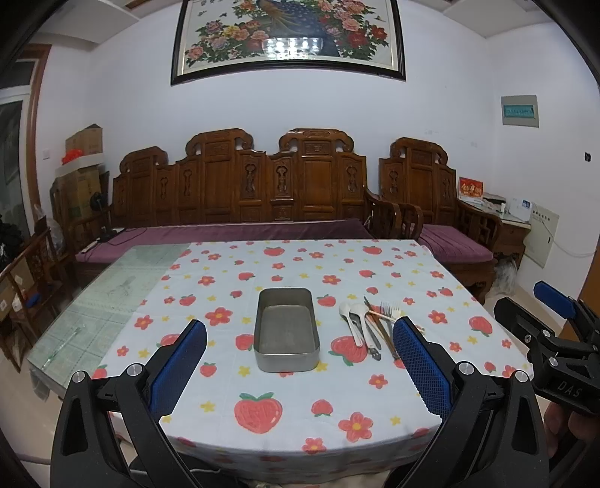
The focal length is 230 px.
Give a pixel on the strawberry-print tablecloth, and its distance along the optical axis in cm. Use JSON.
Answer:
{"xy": [263, 409], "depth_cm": 32.1}

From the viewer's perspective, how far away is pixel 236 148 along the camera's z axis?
57.84 inches

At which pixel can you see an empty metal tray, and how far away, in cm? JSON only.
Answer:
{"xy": [286, 330], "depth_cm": 49.7}

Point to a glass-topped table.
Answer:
[98,300]

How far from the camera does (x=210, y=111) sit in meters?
1.366

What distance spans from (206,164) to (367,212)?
47.03 inches

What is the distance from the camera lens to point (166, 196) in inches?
60.10

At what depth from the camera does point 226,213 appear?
61.40 inches

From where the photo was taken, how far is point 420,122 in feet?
4.581

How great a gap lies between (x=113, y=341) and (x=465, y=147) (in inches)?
95.35

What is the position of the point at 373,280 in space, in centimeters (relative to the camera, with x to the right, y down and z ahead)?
(22.9, 7.8, 68.7)

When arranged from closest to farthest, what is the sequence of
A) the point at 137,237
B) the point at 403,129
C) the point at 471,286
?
1. the point at 471,286
2. the point at 137,237
3. the point at 403,129

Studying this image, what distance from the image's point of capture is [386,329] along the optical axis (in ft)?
1.611

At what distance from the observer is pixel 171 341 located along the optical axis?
0.446 metres

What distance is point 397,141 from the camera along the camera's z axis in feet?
4.749

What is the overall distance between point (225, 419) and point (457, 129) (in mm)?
2241

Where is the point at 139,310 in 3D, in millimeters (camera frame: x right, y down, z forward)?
(-454, 156, 527)

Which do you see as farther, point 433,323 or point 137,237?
point 137,237

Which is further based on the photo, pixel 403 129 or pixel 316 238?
pixel 403 129

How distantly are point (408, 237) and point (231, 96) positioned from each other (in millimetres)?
1531
